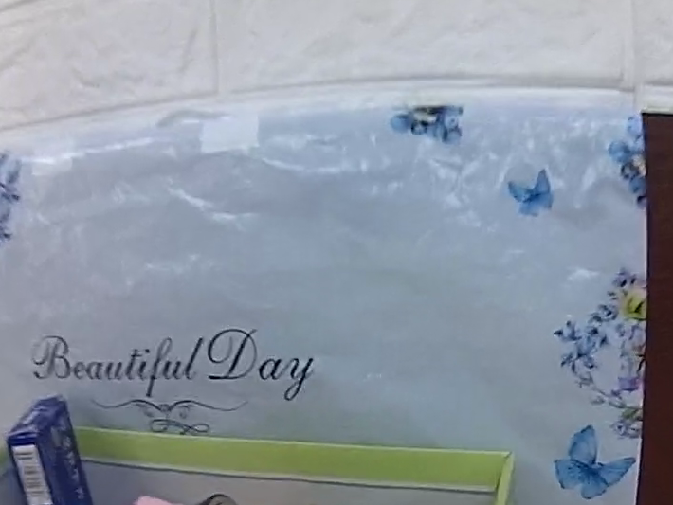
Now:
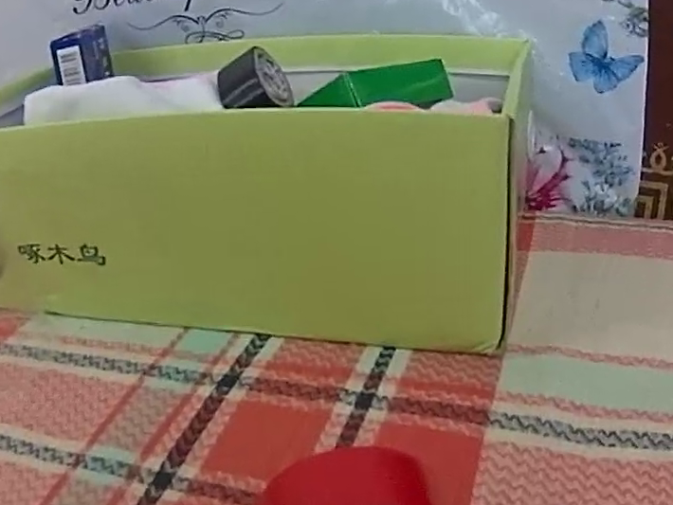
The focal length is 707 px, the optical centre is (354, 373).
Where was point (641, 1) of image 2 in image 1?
[635, 399]
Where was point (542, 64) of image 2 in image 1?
[525, 474]
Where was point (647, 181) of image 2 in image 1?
out of view
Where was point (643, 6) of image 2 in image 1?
[636, 404]
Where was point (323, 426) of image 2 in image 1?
out of view
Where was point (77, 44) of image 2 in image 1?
[33, 441]
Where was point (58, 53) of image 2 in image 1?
[14, 450]
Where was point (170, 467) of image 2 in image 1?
out of view
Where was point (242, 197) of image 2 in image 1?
out of view
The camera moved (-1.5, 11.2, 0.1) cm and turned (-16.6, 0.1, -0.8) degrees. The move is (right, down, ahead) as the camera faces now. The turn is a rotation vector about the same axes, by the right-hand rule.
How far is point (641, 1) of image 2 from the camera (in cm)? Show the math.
Same point in image 1: (635, 399)
Lens distortion: too large to triangulate
Estimated depth ≈ 29.7 cm
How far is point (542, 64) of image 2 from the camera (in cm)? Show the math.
Same point in image 1: (525, 474)
Lens distortion: too large to triangulate
Estimated depth ≈ 33.0 cm
